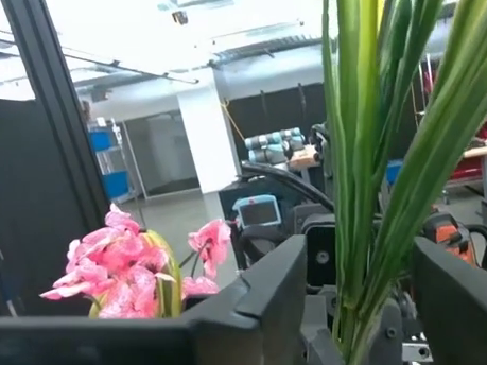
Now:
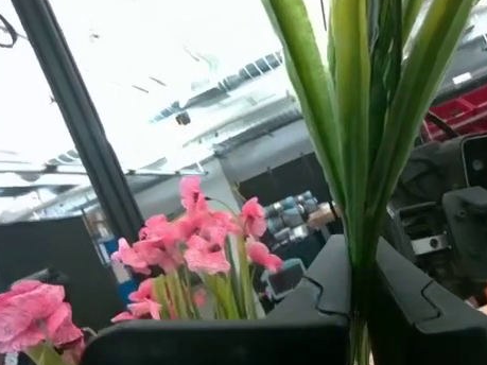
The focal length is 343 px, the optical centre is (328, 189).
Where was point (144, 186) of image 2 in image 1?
[128, 80]
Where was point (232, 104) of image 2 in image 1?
[236, 13]
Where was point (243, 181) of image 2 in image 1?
[233, 100]
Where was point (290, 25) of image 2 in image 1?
moved
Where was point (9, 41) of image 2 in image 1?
out of view
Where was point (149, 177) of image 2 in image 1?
[132, 73]
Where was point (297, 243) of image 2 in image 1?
[275, 179]
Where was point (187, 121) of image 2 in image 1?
[184, 21]
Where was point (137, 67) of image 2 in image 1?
out of view
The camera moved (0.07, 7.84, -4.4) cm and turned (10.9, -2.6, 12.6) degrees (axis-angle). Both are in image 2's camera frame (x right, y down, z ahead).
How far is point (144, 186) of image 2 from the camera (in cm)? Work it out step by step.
Same point in image 1: (128, 80)
Lens distortion: small
Corrected for the turn = (128, 80) rotated by (-10.9, 2.6, -12.6) degrees = (143, 191)
Shift in y = 191 − 186 = 5 px, too small to triangulate
Estimated depth ≈ 444.6 cm
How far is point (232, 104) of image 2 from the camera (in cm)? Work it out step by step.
Same point in image 1: (236, 13)
Lens distortion: small
Corrected for the turn = (236, 13) rotated by (-10.9, 2.6, -12.6) degrees = (232, 110)
Shift in y = 110 − 104 = 6 px, too small to triangulate
Estimated depth ≈ 443.3 cm
